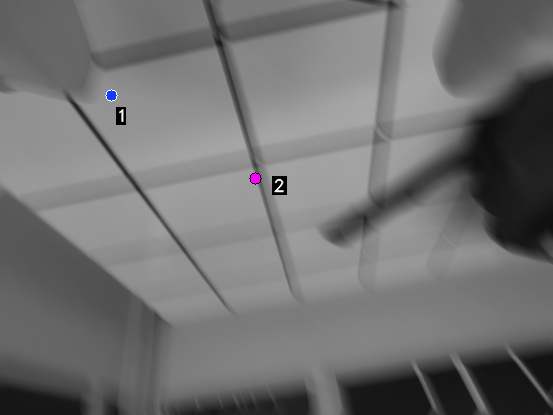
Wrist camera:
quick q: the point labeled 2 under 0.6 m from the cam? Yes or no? yes
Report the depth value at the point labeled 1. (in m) 0.217 m
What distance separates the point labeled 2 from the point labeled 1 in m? 0.124 m
